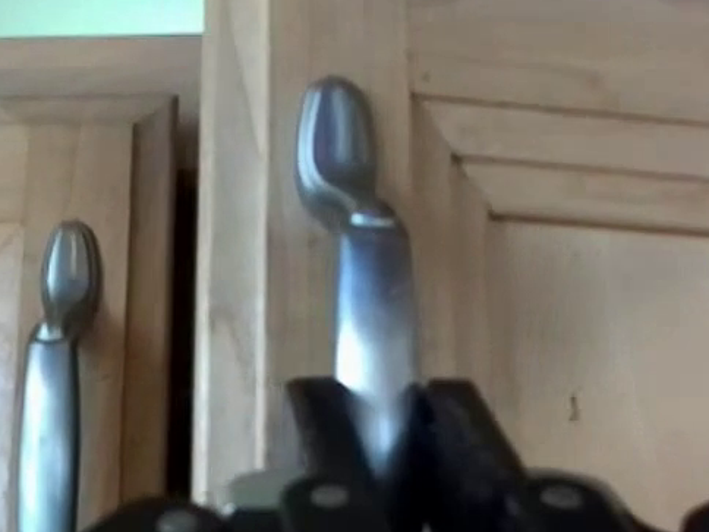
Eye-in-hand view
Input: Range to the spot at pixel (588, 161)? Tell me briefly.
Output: Roughly 21.7 cm from the viewpoint.
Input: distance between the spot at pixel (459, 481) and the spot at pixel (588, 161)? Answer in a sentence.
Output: It's about 8.7 cm.
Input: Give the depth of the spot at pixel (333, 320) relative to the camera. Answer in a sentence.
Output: I'd estimate 18.9 cm.
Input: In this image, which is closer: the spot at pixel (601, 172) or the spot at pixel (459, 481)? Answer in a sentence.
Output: It's the spot at pixel (459, 481).
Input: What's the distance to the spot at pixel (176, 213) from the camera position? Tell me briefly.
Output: Looks like 28.5 cm.
